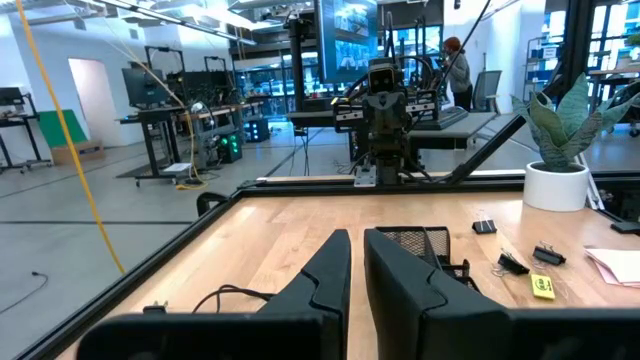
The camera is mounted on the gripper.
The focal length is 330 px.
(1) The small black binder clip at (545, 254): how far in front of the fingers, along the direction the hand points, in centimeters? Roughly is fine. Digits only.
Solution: 28
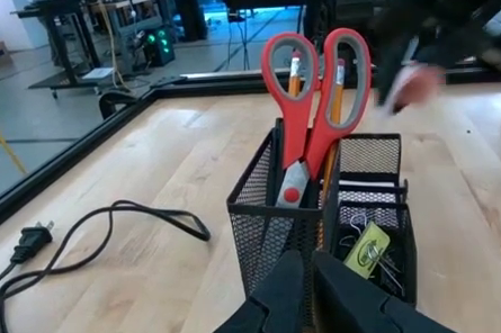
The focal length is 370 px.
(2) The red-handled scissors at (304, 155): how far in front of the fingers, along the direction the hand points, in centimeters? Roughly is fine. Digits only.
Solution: 14
